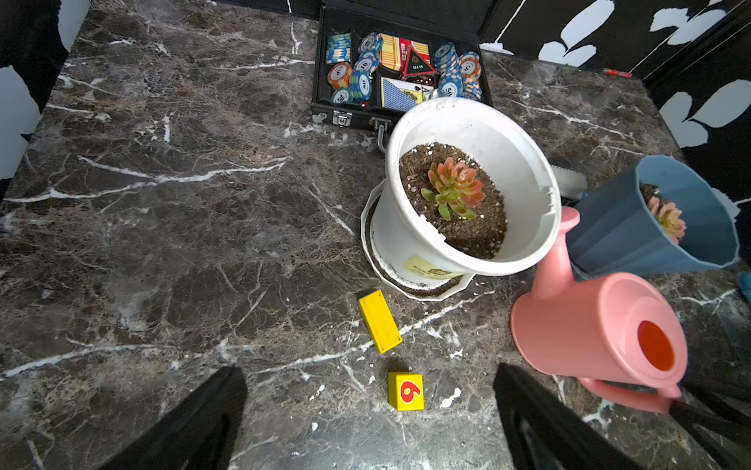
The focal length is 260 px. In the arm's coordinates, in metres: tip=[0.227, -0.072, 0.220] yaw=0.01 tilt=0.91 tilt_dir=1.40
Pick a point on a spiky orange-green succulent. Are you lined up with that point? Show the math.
Spiky orange-green succulent: pixel (460, 194)
Spot straight below the gripper: (325, 361)
Error right in the image: about 0.112 m
Error up in the image: about 0.139 m
Image right, in the arm's axes = (cos(yaw), sin(yaw)) = (cos(0.01), sin(0.01)) = (1.000, 0.010)
Image up, in the arm's axes = (-sin(yaw), cos(yaw)) = (-0.010, 1.000)
Move = error right * image right + error up * image up = 0.112 * (1.000, 0.010) + 0.139 * (-0.010, 1.000) = (0.111, 0.140) m
Goal = tip + move = (0.227, -0.072) + (0.111, 0.140) = (0.338, 0.068) m
Distance to move = sqrt(0.111^2 + 0.140^2) = 0.179 m
Lined up (within 0.02 m)? 0.179 >= 0.02, so no
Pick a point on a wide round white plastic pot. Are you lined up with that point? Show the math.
Wide round white plastic pot: pixel (460, 123)
Spot straight below the gripper: (325, 361)
Error right in the image: about 0.117 m
Error up in the image: about 0.214 m
Image right, in the arm's axes = (cos(yaw), sin(yaw)) = (cos(0.01), sin(0.01)) = (1.000, 0.010)
Image up, in the arm's axes = (-sin(yaw), cos(yaw)) = (-0.010, 1.000)
Move = error right * image right + error up * image up = 0.117 * (1.000, 0.010) + 0.214 * (-0.010, 1.000) = (0.115, 0.215) m
Goal = tip + move = (0.227, -0.072) + (0.115, 0.215) = (0.342, 0.143) m
Distance to move = sqrt(0.115^2 + 0.215^2) = 0.244 m
Lined up (within 0.02 m)? 0.244 >= 0.02, so no
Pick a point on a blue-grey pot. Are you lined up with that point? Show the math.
Blue-grey pot: pixel (619, 240)
Spot straight below the gripper: (325, 361)
Error right in the image: about 0.337 m
Error up in the image: about 0.123 m
Image right, in the arm's axes = (cos(yaw), sin(yaw)) = (cos(0.01), sin(0.01)) = (1.000, 0.010)
Image up, in the arm's axes = (-sin(yaw), cos(yaw)) = (-0.010, 1.000)
Move = error right * image right + error up * image up = 0.337 * (1.000, 0.010) + 0.123 * (-0.010, 1.000) = (0.336, 0.126) m
Goal = tip + move = (0.227, -0.072) + (0.336, 0.126) = (0.563, 0.054) m
Distance to move = sqrt(0.336^2 + 0.126^2) = 0.359 m
Lined up (within 0.02 m)? 0.359 >= 0.02, so no
